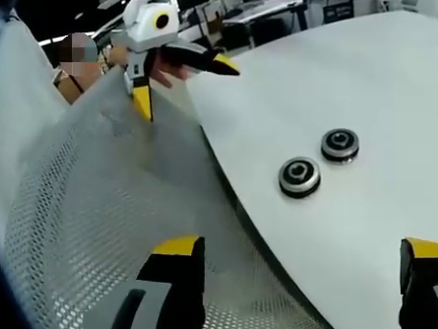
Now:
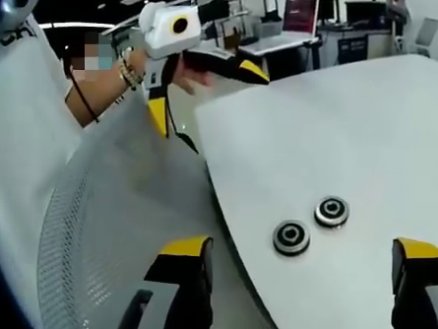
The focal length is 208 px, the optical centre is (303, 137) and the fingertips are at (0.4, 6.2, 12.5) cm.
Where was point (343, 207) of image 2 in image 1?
[351, 138]
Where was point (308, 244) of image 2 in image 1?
[317, 180]
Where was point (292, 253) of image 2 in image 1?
[301, 194]
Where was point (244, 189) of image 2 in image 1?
[243, 139]
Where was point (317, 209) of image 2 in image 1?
[324, 142]
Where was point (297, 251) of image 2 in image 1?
[306, 191]
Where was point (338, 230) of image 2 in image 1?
[348, 163]
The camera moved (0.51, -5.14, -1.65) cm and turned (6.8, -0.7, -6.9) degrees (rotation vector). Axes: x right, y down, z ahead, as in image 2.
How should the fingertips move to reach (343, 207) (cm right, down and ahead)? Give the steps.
In image 1: (351, 138)
Lens distortion: too large to triangulate
Depth by eye ≈ 24.3 cm
Right of the camera ≈ 4.9 cm
Down from the camera ≈ 8.6 cm
Offset = (right, down, depth) − fingertips = (4.9, 8.6, 24.3) − (0.4, 6.2, 12.5) = (4.5, 2.4, 11.8) cm
Between the fingers? no
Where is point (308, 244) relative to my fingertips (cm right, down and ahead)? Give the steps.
In image 1: (317, 180)
Lens distortion: too large to triangulate
Depth by eye ≈ 21.5 cm
Right of the camera ≈ 0.6 cm
Down from the camera ≈ 12.1 cm
Offset = (right, down, depth) − fingertips = (0.6, 12.1, 21.5) − (0.4, 6.2, 12.5) = (0.2, 5.9, 9.0) cm
Between the fingers? no
